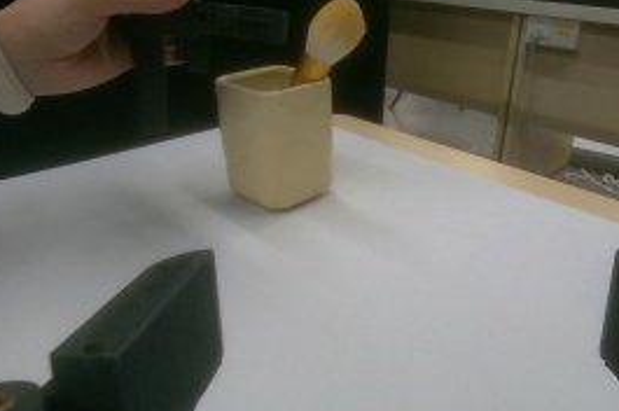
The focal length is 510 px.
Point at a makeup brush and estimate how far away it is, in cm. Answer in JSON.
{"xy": [337, 26], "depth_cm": 40.2}
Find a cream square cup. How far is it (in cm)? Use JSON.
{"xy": [274, 115], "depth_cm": 40.6}
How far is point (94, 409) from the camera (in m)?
0.062
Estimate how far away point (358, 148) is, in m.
0.598
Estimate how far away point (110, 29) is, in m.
0.370
